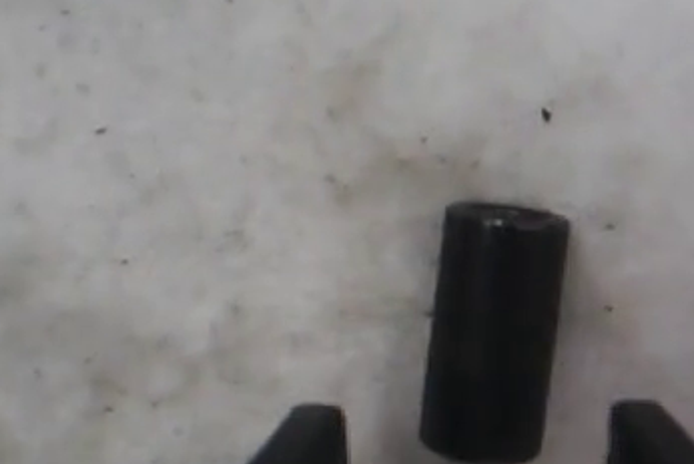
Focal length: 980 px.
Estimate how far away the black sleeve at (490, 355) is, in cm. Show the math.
Real size: about 3.5 cm
Edge pixels: (478, 462), (509, 205)
Size in the image = sqrt((509 - 478)^2 + (462 - 205)^2) = 259 px
Depth = focal length * real size / size in the image = 980 * 3.5 / 259 = 13.2 cm
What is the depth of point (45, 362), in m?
0.147
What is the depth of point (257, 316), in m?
0.147
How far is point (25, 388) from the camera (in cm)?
14.7
